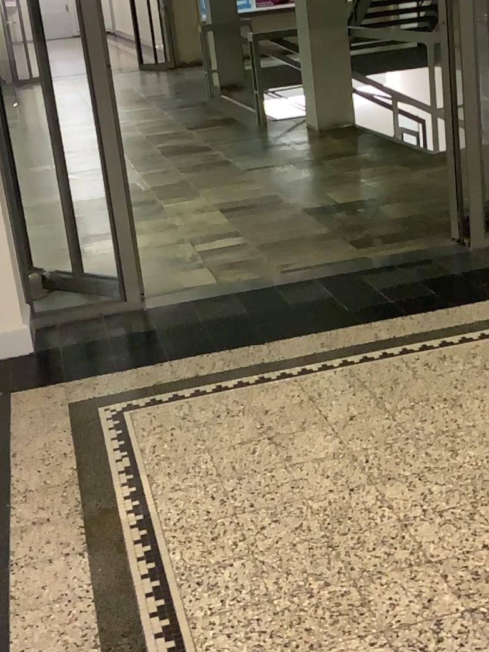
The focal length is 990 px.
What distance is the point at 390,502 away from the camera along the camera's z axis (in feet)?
9.00

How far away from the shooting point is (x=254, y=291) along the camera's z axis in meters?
4.53

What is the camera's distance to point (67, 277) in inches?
193

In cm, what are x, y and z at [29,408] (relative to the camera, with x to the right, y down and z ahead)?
(-77, 29, 363)

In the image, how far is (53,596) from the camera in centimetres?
252

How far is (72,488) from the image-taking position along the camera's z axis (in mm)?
3034

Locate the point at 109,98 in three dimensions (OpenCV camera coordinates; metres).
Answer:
(-0.59, -0.99, 4.30)

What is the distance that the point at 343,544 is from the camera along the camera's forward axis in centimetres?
258

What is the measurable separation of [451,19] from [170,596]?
3.20 metres

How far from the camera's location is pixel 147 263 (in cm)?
500

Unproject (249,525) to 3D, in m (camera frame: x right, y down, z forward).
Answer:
(0.02, 0.53, 2.72)

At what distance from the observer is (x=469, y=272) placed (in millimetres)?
4443

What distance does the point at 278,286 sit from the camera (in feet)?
14.9
